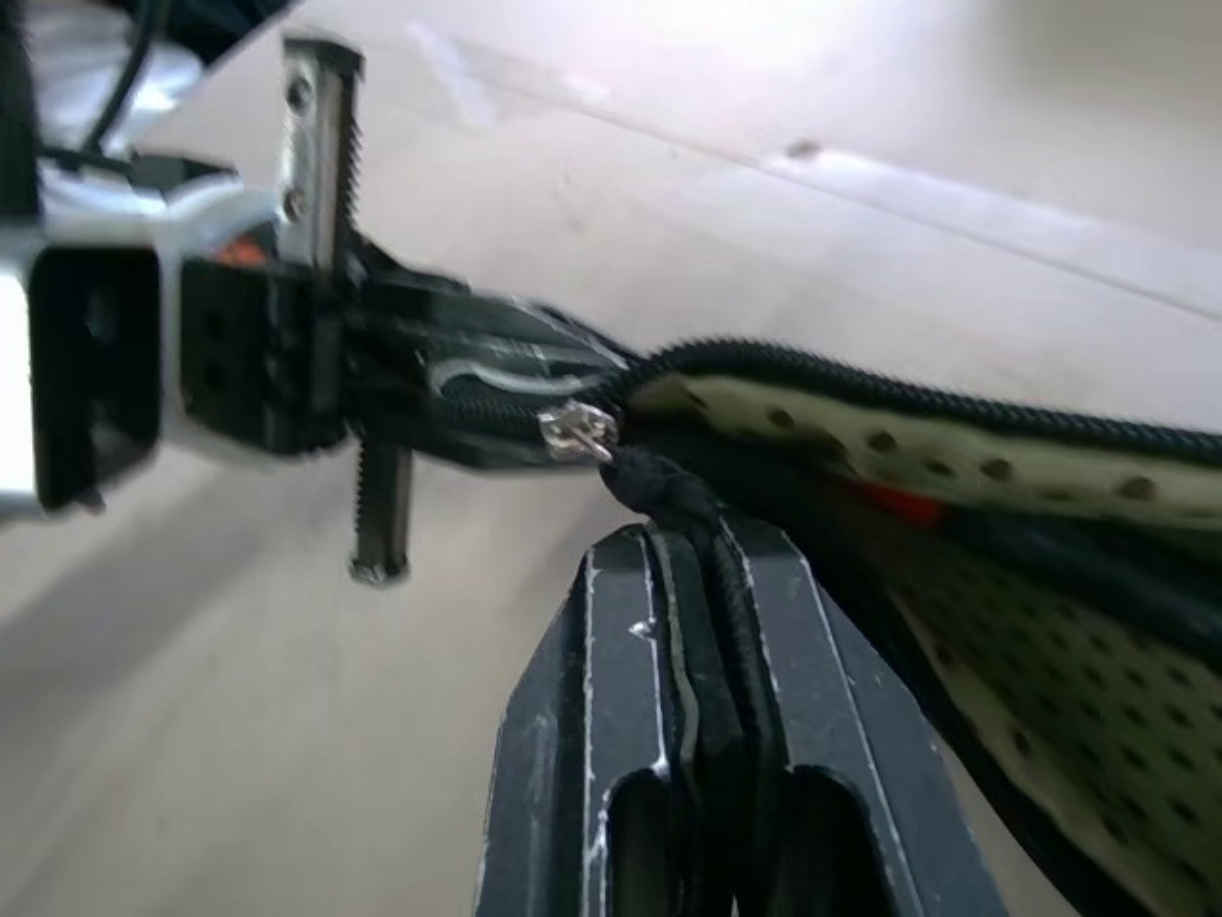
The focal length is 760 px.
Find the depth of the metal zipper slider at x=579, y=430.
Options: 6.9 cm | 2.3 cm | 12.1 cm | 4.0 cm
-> 12.1 cm
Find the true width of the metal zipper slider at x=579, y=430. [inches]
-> 0.5 in
